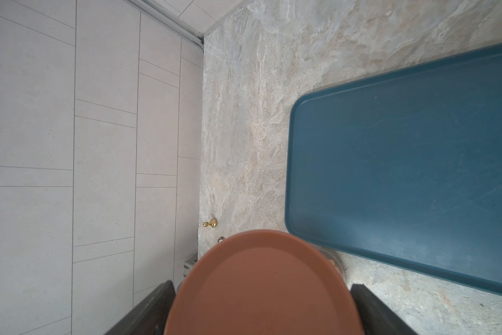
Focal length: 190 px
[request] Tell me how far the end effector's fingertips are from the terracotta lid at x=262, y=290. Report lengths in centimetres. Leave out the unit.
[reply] 1.8
